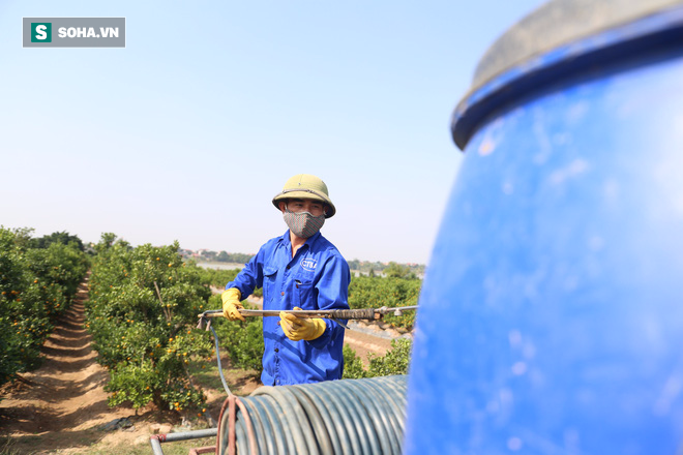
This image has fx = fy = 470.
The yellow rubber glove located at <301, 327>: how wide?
0.12 m
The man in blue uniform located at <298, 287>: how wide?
0.54 m
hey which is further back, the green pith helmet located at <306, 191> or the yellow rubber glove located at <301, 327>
the green pith helmet
